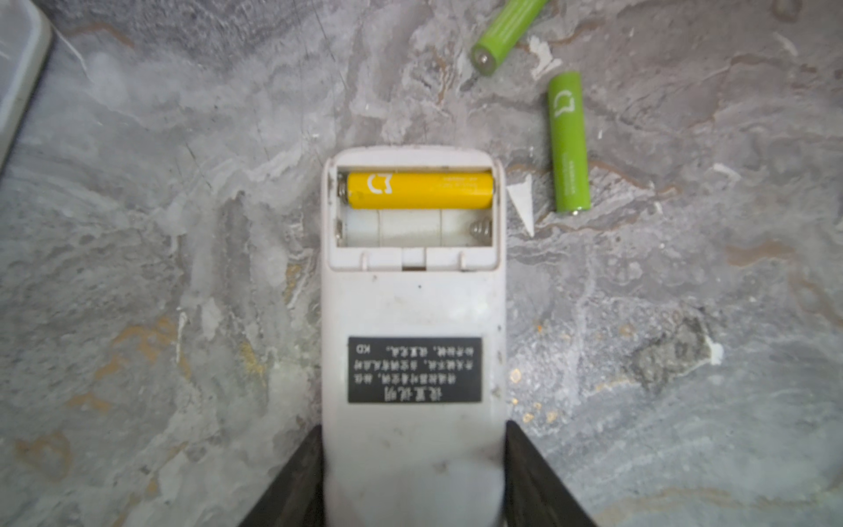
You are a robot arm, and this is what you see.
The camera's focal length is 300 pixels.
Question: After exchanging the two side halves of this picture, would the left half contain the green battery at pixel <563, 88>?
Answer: yes

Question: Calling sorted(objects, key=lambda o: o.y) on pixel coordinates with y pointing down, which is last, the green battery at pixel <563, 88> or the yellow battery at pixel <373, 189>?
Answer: the yellow battery

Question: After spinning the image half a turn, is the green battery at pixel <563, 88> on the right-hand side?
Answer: no

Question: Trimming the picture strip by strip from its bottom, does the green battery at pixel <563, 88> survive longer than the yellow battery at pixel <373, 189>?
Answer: yes

